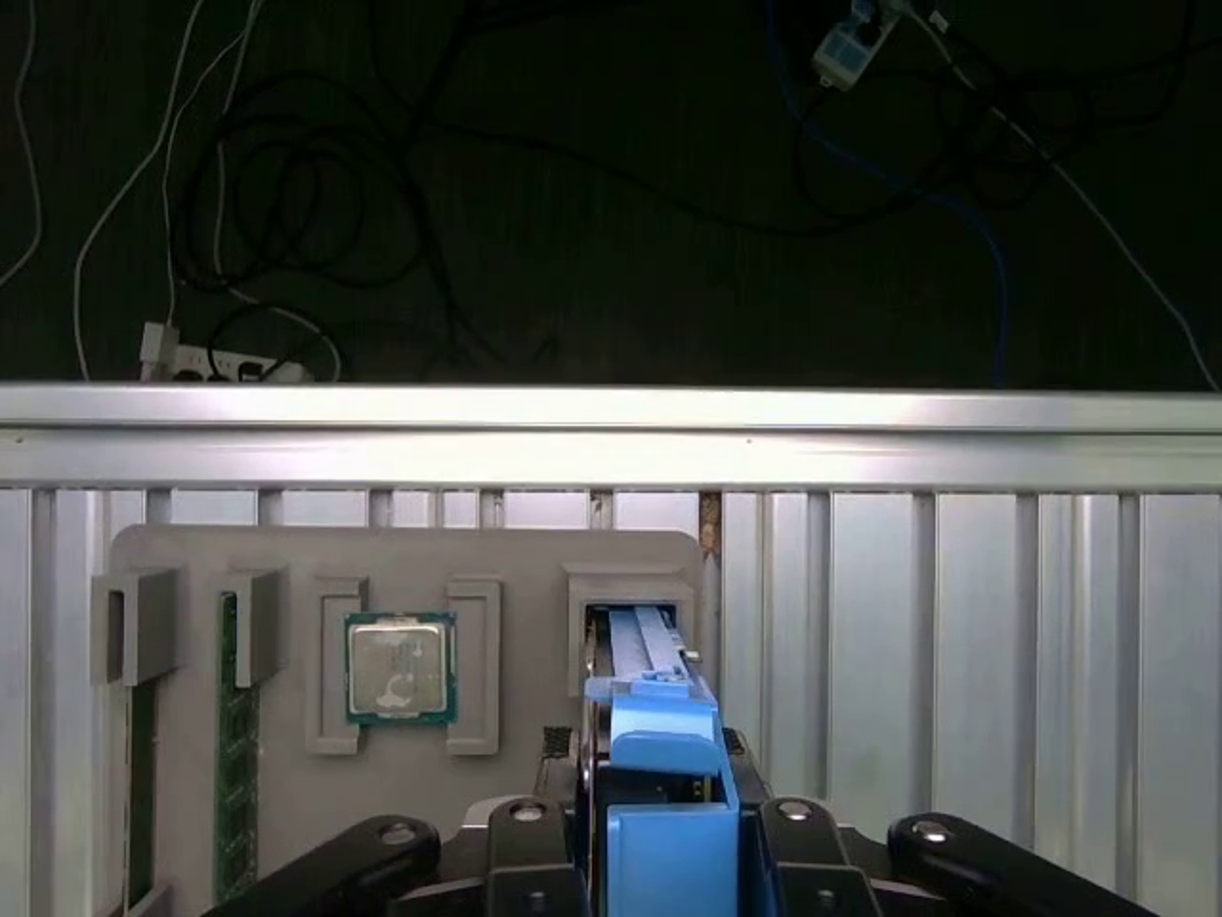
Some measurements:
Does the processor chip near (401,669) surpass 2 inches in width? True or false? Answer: False
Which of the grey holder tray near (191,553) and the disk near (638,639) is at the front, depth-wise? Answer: Going with the disk.
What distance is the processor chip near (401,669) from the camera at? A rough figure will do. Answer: Roughly 10 inches from the viewpoint.
